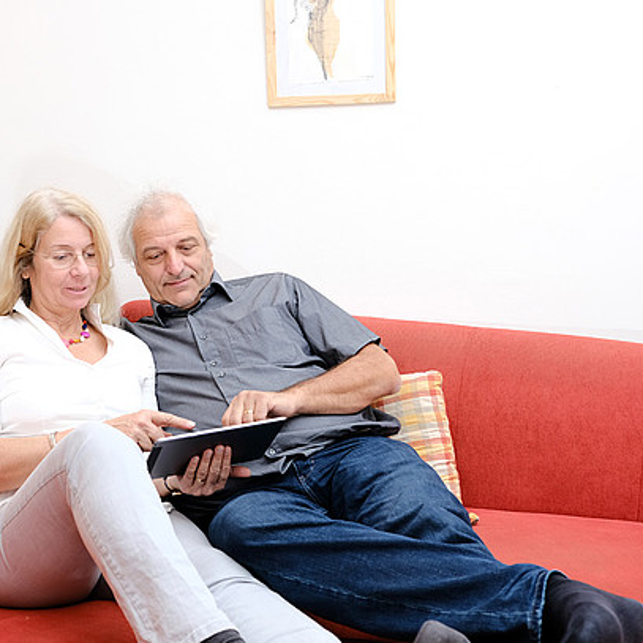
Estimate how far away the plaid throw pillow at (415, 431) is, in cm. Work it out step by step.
Edges: (436, 370), (458, 501)
Physical size ≈ 32.4 cm
Size in the image = √((458 − 436)² + (501 − 370)²) = 133 px
Focal length ≈ 920 px
Distance = focal length × physical size / size in the image = 920 × 32.4 / 133 = 224.1 cm
